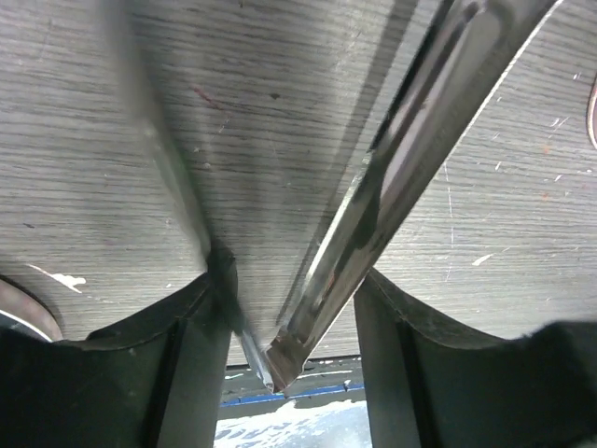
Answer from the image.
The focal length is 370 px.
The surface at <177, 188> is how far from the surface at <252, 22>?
54 millimeters
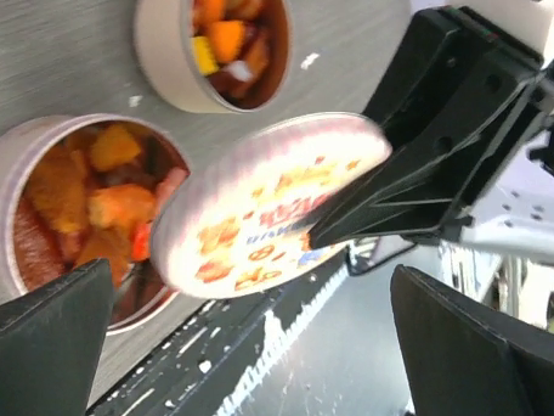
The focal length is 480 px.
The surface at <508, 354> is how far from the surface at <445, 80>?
186 millimeters
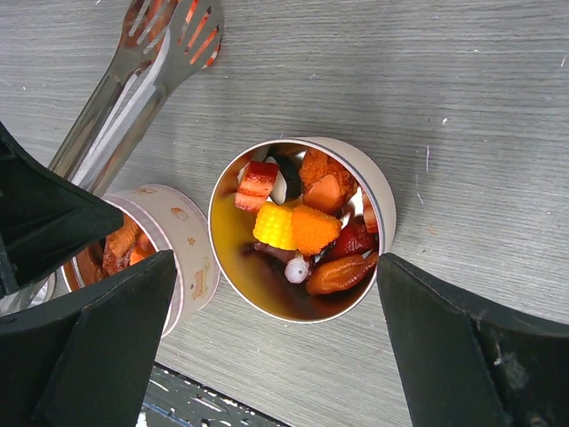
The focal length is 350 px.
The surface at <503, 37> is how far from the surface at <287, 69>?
135 millimeters
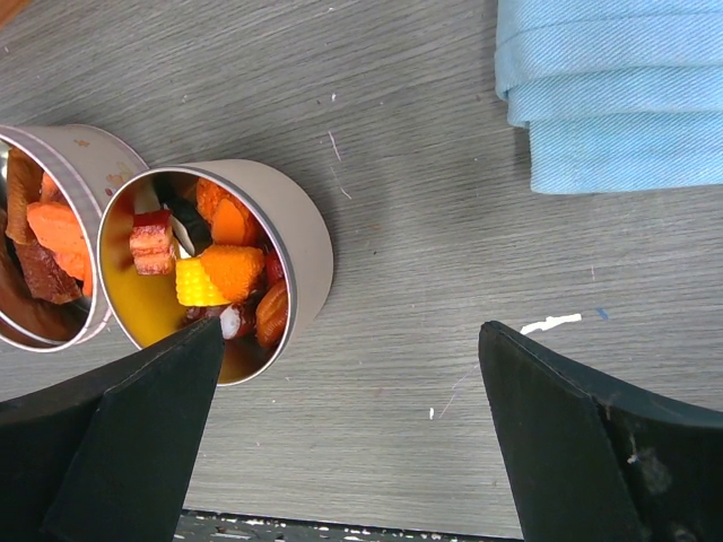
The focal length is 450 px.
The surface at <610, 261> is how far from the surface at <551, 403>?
152 millimeters
